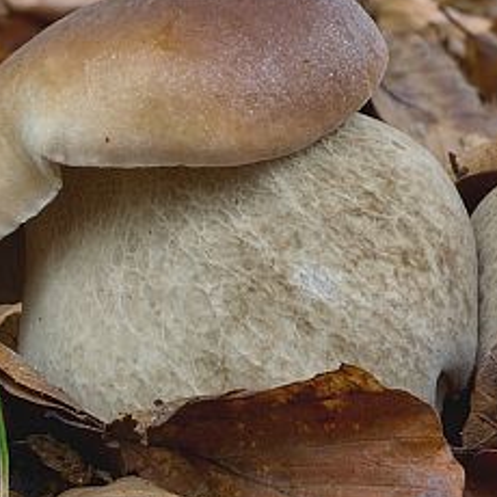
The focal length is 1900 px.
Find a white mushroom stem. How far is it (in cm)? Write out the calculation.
Location: (251, 273)
Edges: (22, 303), (472, 251)
Apparent span = sqrt((472 - 22)^2 + (303 - 251)^2) = 453 px
Actual span: about 8.1 cm
Distance from the camera = focal length * actual span / apparent span = 1900 * 8.1 / 453 = 34.0 cm
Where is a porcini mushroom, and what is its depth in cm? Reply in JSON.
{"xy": [199, 199], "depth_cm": 34.0}
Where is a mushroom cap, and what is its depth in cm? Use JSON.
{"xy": [139, 104], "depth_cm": 31.4}
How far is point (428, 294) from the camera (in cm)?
34.4
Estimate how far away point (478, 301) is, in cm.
35.9
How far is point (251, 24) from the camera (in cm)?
32.7
